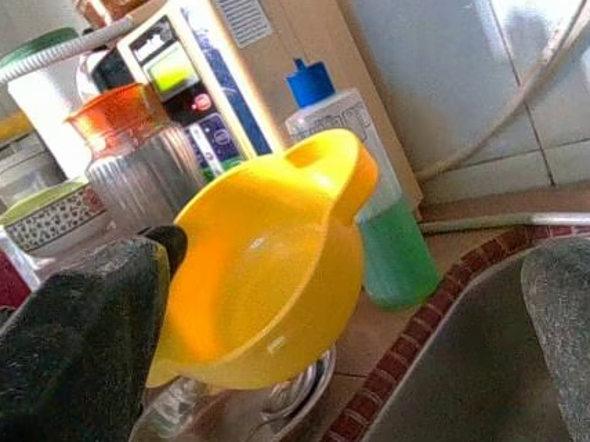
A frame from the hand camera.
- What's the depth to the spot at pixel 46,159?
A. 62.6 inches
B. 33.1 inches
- B.
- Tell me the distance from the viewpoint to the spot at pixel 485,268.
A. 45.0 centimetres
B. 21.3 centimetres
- A.
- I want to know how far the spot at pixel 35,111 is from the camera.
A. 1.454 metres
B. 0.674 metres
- B.
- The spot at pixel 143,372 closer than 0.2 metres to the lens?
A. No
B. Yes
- B.
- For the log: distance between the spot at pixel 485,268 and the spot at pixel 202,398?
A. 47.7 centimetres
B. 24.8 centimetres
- B.
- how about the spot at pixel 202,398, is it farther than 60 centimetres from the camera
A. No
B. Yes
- A.
